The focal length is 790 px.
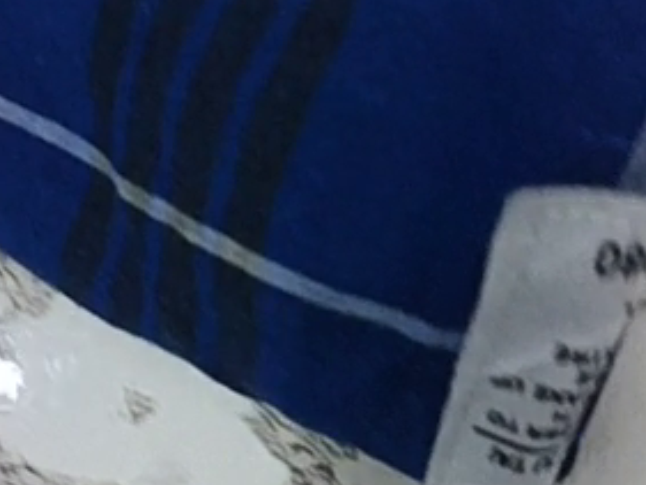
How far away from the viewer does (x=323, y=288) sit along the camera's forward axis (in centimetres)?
8.7

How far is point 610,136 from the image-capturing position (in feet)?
0.231

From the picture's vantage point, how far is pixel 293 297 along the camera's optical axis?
8.9 cm

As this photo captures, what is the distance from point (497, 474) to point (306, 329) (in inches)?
1.17

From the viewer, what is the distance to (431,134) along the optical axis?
0.079 metres

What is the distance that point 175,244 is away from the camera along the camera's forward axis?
3.80 inches

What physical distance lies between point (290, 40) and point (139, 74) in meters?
0.021

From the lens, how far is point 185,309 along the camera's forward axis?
101 millimetres

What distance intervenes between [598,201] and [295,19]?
1.53 inches

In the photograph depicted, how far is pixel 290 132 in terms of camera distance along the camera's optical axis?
0.086 m

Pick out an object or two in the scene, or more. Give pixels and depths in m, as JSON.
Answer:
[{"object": "white care label", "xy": [557, 368], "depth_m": 0.082}]

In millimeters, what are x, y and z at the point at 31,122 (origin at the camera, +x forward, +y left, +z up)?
(109, 42, 17)

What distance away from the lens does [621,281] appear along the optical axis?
7.6 cm

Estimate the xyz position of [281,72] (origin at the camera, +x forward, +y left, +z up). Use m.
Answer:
(0.087, 0.005, 0.019)

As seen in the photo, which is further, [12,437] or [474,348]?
[12,437]

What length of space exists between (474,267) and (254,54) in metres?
0.034

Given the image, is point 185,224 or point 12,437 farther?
point 12,437

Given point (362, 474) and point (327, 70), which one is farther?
point (362, 474)
